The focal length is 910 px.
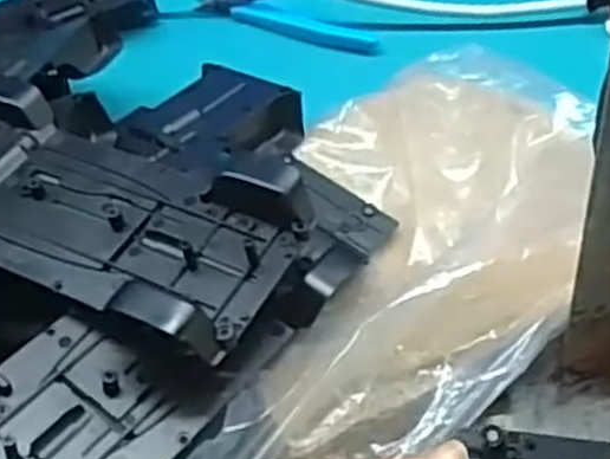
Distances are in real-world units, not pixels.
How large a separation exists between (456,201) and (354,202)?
4.3 centimetres

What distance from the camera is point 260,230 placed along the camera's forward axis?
346mm

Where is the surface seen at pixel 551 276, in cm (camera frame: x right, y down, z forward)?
(9.5, 1.8, 34.7)

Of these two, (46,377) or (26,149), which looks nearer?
(46,377)

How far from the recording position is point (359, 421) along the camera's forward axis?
1.074ft

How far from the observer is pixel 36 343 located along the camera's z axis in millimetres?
333

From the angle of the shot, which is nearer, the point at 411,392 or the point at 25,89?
the point at 411,392

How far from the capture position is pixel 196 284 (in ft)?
1.093

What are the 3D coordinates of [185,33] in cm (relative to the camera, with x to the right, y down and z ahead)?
(-6.9, -11.4, 53.2)

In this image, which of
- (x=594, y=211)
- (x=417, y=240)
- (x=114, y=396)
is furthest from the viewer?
(x=417, y=240)

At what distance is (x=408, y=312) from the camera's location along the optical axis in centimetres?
34.9

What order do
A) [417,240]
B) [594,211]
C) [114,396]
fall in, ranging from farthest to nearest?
[417,240], [114,396], [594,211]

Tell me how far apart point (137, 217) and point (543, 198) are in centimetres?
16.0

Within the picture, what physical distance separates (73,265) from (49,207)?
34 mm

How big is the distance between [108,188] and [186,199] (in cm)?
3.3

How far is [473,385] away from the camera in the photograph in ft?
1.066

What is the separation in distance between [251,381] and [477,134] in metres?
0.146

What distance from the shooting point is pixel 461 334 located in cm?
34.4

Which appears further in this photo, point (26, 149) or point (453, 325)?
point (26, 149)

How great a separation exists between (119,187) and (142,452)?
4.24 inches

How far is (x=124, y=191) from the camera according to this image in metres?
0.365

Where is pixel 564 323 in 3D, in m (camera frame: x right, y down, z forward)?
(0.096, 0.035, 0.331)

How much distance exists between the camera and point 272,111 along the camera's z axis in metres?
0.425
